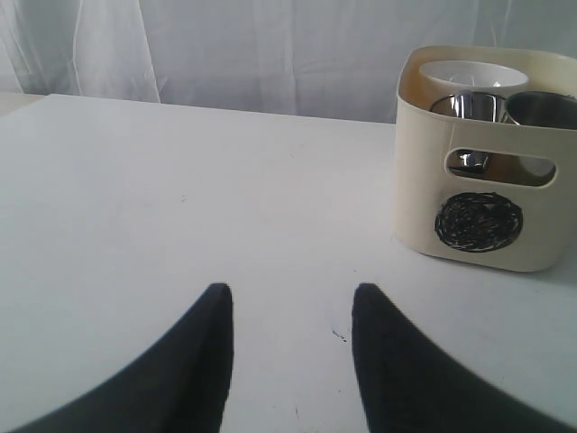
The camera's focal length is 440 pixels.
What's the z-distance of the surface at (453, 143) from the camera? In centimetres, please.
38.9 cm

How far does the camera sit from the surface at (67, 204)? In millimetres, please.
536 mm

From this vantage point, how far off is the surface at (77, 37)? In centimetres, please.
87.8 cm

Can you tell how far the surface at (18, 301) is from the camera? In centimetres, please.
39.2 cm

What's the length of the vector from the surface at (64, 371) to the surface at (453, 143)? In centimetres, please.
35.8 cm

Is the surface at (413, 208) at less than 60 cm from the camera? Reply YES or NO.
YES

